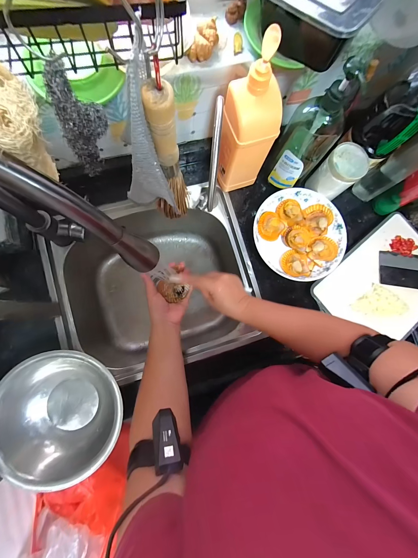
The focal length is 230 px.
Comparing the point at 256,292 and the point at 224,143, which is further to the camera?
the point at 256,292

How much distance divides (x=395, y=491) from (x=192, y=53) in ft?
1.879

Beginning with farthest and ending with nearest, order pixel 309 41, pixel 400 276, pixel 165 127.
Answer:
pixel 400 276 > pixel 309 41 > pixel 165 127

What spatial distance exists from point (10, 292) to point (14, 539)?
0.474 meters

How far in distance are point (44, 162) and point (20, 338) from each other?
39.9 cm

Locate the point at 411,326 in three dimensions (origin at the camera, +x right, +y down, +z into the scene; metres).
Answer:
(0.488, 0.114, 0.544)

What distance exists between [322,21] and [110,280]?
2.312 feet

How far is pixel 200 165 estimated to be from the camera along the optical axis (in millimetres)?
590

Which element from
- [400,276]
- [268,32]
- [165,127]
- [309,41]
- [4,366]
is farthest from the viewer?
[400,276]

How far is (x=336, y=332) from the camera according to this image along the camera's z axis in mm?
360

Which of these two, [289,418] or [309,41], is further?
[309,41]

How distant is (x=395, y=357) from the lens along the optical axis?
0.291 m

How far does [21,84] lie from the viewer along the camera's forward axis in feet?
0.595

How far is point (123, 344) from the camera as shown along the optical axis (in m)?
0.665

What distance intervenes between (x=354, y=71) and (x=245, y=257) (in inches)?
14.00

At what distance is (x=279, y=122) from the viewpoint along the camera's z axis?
404 millimetres

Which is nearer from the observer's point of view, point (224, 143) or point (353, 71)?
point (353, 71)

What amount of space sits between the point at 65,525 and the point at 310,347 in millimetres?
542

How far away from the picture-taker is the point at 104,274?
0.695 metres

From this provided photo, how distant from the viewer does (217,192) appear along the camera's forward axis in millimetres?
574

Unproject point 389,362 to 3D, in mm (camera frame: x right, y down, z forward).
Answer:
(233, 108, 292)

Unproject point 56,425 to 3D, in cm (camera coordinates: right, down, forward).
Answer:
(-30.6, 29.5, 45.5)

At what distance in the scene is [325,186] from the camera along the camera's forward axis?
0.546 m
